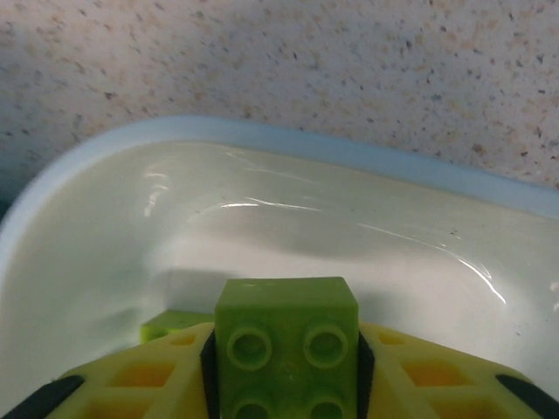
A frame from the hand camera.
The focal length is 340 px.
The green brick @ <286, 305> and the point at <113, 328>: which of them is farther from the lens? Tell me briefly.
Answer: the point at <113, 328>
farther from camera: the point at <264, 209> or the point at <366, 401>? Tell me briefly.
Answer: The point at <264, 209> is farther.
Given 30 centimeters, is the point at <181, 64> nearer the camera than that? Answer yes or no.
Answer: Yes
